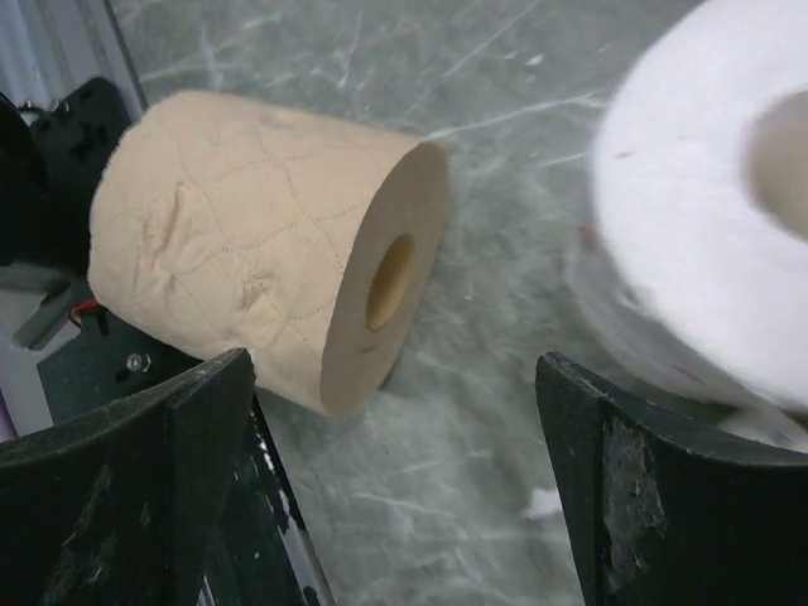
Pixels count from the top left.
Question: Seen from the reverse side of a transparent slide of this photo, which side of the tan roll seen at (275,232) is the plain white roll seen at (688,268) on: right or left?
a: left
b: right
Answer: a

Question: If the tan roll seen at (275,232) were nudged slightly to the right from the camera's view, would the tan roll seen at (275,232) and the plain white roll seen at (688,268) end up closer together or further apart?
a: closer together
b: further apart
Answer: a

